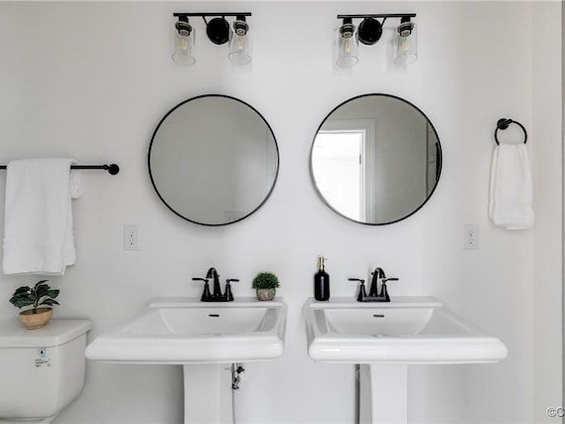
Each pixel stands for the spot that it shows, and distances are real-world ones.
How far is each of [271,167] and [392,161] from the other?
0.54 meters

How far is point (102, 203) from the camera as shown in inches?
68.4

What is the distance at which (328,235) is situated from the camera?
1.69 m

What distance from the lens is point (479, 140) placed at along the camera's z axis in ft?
5.51

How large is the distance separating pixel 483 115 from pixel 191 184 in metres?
1.35

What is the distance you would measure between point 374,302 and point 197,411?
31.7 inches

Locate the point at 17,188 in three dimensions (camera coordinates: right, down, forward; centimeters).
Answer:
(-115, -10, 165)

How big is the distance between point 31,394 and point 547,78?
248 centimetres

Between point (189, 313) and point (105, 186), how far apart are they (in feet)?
2.30

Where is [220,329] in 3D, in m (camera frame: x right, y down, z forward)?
(-0.26, 0.49, 1.58)

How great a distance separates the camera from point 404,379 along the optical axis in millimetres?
1312

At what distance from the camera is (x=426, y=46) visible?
170 cm

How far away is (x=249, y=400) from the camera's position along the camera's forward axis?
170 cm

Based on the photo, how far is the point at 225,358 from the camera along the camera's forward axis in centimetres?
114

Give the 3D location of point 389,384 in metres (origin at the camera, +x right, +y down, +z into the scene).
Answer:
(0.38, 0.61, 1.31)

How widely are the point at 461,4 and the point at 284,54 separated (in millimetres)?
834

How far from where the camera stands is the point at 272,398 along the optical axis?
1692mm

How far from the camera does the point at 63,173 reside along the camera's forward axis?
1645 millimetres
